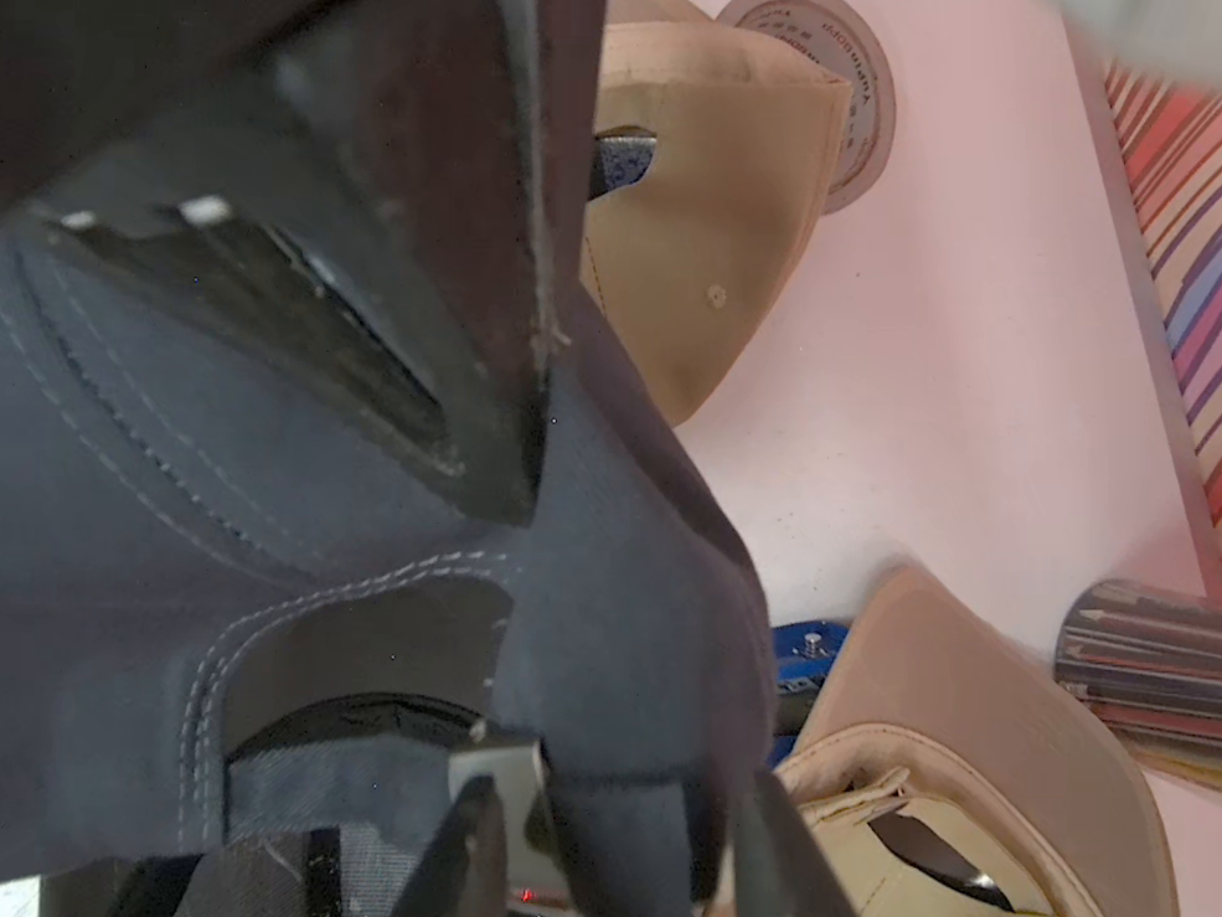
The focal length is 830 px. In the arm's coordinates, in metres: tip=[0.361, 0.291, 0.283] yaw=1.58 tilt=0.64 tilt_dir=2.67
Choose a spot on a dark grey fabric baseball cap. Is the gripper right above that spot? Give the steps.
Dark grey fabric baseball cap: at (70, 509)
Spot straight below the gripper: (635, 820)
Gap right in the image ≈ -0.071 m
Gap up in the image ≈ 0.030 m
Image right, in the arm's axes = (cos(yaw), sin(yaw)) = (cos(1.58), sin(1.58)) = (-0.009, 1.000)
Image up, in the arm's axes = (-sin(yaw), cos(yaw)) = (-1.000, -0.009)
Move = gap right · image right + gap up · image up = -0.071 · (-0.009, 1.000) + 0.030 · (-1.000, -0.009) = (-0.029, -0.071) m
New position = tip + move = (0.361, 0.291) + (-0.029, -0.071) = (0.332, 0.220) m
Distance to move = √((-0.029)² + (-0.071)²) = 0.077 m
Lined up (within 0.02 m)? 0.077 ≥ 0.02, so no
